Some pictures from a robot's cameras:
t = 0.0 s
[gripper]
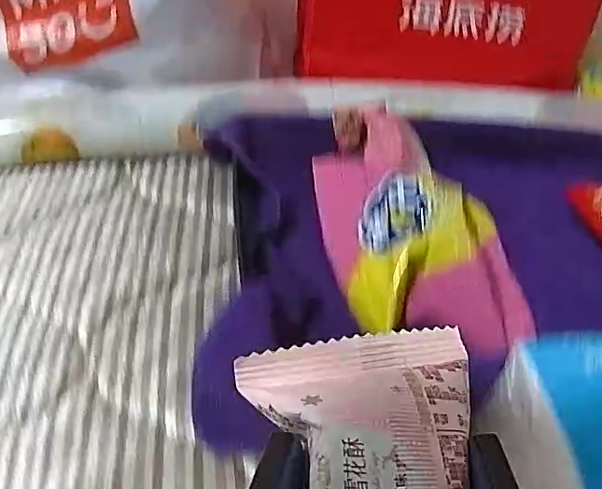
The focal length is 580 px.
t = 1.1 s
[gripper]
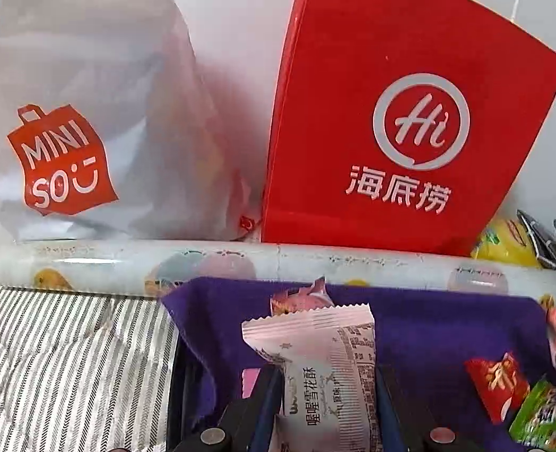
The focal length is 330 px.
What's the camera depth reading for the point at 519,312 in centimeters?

24.8cm.

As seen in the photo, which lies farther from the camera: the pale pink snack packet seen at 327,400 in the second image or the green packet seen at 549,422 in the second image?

The green packet.

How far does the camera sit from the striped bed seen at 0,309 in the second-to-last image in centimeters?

26.6cm.

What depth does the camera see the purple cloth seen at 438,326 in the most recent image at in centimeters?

24.1cm.

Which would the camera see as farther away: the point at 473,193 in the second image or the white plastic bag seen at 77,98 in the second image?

The point at 473,193 in the second image.

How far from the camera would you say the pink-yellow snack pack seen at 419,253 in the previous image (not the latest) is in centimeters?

22.1cm.

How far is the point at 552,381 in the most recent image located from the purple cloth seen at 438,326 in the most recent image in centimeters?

12.7cm.

